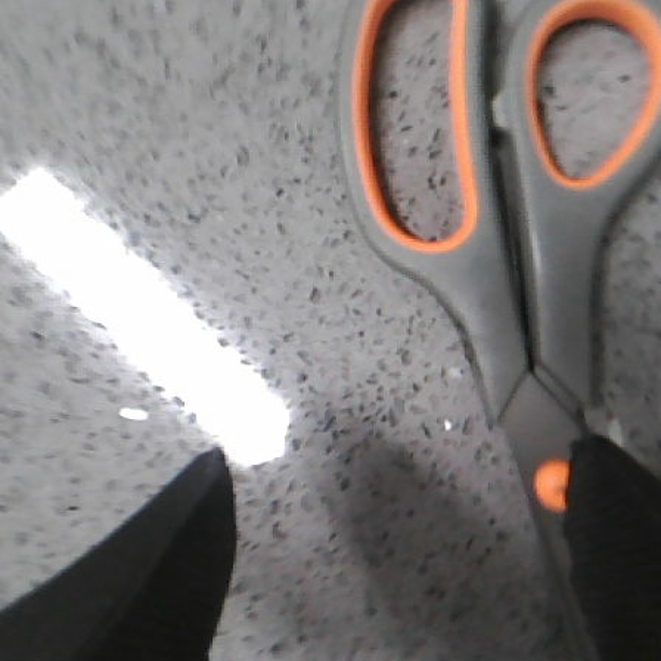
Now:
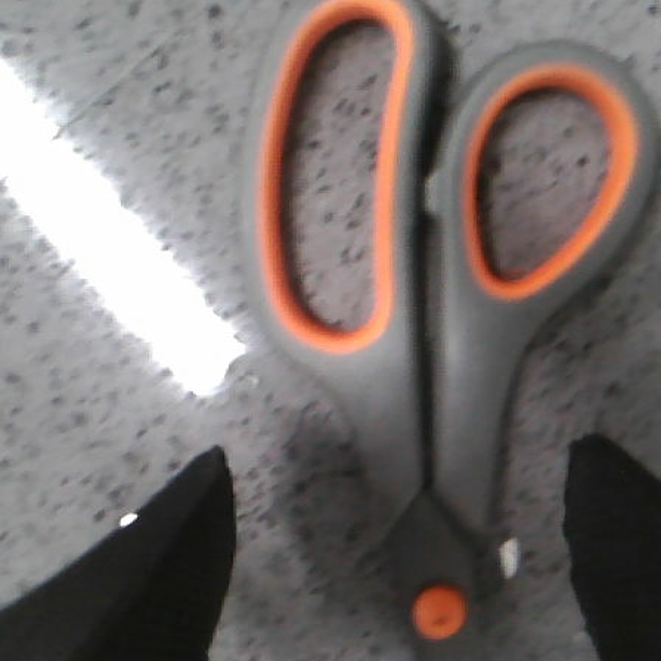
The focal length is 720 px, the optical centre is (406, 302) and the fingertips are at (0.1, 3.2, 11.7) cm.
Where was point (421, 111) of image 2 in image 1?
[479, 47]
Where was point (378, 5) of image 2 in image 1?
out of view
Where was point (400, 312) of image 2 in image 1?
[487, 212]
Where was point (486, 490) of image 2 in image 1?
[586, 372]
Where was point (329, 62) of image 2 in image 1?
[398, 27]
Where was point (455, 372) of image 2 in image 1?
[542, 261]
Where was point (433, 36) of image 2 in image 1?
out of view
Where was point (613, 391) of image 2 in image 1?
out of view
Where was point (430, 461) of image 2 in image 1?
[531, 345]
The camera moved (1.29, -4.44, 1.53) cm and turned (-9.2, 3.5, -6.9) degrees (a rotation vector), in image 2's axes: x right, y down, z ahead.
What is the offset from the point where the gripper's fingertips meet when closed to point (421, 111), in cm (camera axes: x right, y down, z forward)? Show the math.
Match in image 1: (479, 47)
Lens distortion: small
With the camera's turn undone = (479, 47) rotated by (9.2, -3.5, 6.9) degrees = (478, -81)
Parallax in y = -81 - 111 = -192 px
Pixels from centre = -81 - 302 = -383 px
Depth = (focal length · move down - pixels from centre · move ahead) / parallax = (720 · (-4.44) - (-383) · 1.53) / (-192) = (-3196.8 - (-585.99)) / (-192) = -2610.81 / (-192) = 13.6 cm
Right of the camera = (x - centre x) · depth / focal length = (421 - 406) · 13.6 / 720 = 0.3 cm
Down from the camera = (y - centre y) · depth / focal length = (111 - 302) · 13.6 / 720 = -3.6 cm
Offset = (right, down, depth) - fingertips = (0.3, -3.6, 13.6) - (0.1, 3.2, 11.7) = (0.2, -6.8, 1.9) cm
Between the fingers? no
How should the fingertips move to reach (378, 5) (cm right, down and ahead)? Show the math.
Match in image 1: out of view, so can't triangulate
Estimated depth ≈ 13.0 cm
Right of the camera = (x - centre x) · depth / focal length = (378 - 406) · 13.0 / 720 = -0.5 cm
Down from the camera = (y - centre y) · depth / focal length = (5 - 302) · 13.0 / 720 = -5.4 cm
Offset = (right, down, depth) - fingertips = (-0.5, -5.4, 13.0) - (0.1, 3.2, 11.7) = (-0.6, -8.6, 1.3) cm
Between the fingers? no
